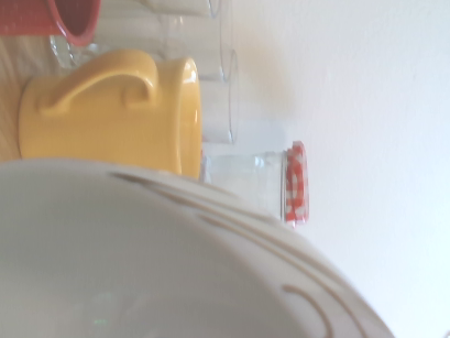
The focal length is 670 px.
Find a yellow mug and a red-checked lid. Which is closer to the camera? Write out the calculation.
Yellow mug: pixel (109, 121), depth ≈ 43.6 cm
Red-checked lid: pixel (295, 185), depth ≈ 63.8 cm
Compare the depths: 43.6 < 63.8
Closer to the camera: yellow mug
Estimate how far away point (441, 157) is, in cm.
72.1
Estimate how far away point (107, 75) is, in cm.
41.6
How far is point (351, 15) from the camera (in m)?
0.604
